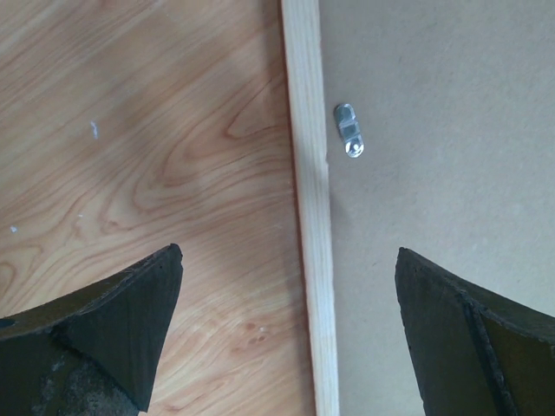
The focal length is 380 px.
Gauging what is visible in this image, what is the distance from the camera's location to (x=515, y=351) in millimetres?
69

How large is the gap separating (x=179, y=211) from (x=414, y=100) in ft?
0.404

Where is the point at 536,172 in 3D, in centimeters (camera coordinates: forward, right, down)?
(19.2, 13.7, -1.9)

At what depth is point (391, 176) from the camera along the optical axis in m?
0.187

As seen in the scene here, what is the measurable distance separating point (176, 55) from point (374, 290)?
15.7cm

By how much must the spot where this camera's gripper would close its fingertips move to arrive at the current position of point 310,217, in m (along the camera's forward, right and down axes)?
(0.038, 0.013, -0.014)

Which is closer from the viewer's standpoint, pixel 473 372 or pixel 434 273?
pixel 473 372

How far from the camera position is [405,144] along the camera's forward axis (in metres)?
0.181

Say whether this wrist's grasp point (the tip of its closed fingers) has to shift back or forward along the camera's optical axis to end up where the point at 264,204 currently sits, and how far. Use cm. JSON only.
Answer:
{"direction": "forward", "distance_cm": 3.7}

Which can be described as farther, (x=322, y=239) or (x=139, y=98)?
(x=322, y=239)

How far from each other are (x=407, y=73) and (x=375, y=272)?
105 mm

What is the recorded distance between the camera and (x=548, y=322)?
0.254 feet

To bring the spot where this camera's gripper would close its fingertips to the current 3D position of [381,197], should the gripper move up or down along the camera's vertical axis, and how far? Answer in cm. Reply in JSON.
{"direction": "up", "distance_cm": 2.4}

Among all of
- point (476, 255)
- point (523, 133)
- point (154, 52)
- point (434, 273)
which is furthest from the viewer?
point (476, 255)

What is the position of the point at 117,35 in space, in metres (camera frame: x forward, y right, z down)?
(0.152, -0.064, -0.070)

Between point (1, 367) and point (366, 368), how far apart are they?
21.8cm

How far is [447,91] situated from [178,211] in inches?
5.51

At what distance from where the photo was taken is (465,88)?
17.3cm

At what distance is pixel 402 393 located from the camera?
24.7 centimetres

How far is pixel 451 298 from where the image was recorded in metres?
0.097

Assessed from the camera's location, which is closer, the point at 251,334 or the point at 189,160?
the point at 189,160

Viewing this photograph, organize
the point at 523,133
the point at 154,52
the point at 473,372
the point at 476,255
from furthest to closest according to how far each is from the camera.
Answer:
the point at 476,255 > the point at 523,133 > the point at 154,52 > the point at 473,372

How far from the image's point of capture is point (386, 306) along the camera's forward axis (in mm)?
217

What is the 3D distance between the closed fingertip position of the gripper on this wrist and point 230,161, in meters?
0.055

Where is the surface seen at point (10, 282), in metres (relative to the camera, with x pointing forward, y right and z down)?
(0.190, -0.134, 0.038)

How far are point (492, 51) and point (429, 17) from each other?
0.114 feet

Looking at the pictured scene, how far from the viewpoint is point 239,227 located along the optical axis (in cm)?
18.9
